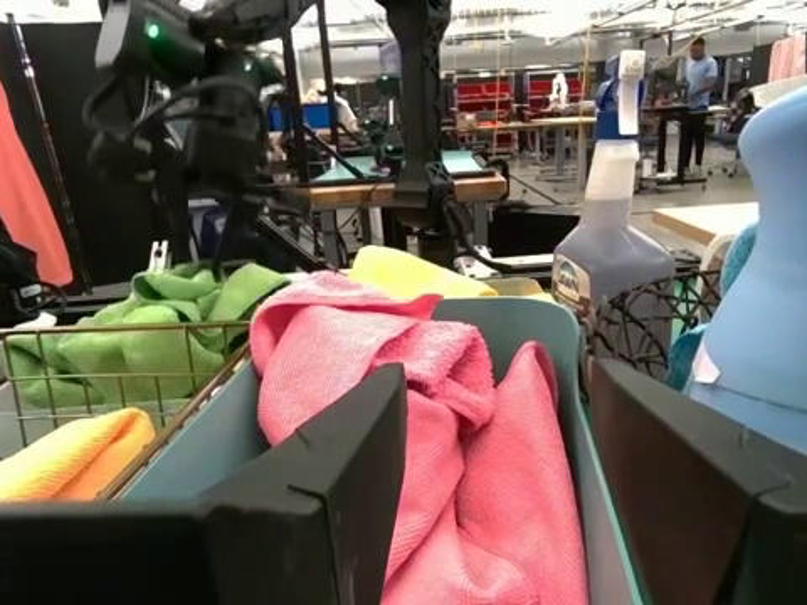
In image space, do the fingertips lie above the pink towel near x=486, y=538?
Yes
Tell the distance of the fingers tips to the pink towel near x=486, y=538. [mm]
Roughly 200 mm
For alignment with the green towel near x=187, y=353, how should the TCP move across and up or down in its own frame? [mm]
180 mm to the left, 102 mm down
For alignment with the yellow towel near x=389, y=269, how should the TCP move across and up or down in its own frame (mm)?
61 mm to the left, 96 mm down
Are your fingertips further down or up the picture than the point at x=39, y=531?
Up
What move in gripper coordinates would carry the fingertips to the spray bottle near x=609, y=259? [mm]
123 mm to the right, 64 mm down, 326 mm forward
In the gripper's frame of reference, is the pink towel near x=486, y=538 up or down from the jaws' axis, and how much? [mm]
155 mm down
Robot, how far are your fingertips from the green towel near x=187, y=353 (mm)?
Roughly 312 mm
